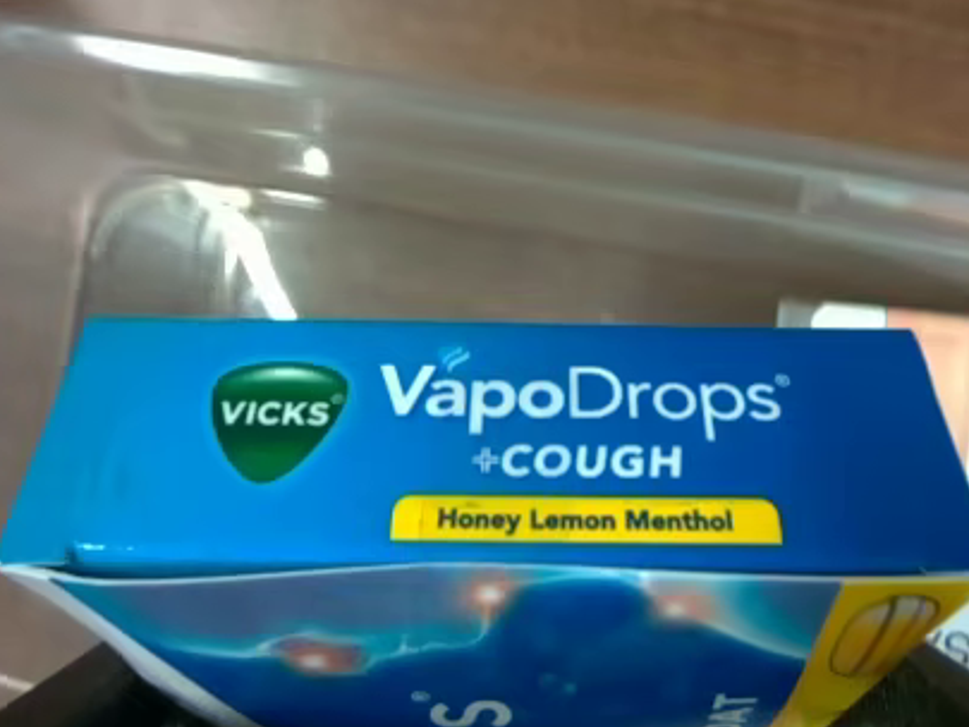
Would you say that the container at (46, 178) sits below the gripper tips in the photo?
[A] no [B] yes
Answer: A
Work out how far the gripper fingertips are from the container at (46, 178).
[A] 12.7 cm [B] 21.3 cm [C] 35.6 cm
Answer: B
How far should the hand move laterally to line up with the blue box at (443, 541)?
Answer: left: 0.6 cm
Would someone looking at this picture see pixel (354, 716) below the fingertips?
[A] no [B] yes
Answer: B
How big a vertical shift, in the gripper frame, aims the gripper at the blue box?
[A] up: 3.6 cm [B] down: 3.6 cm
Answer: A
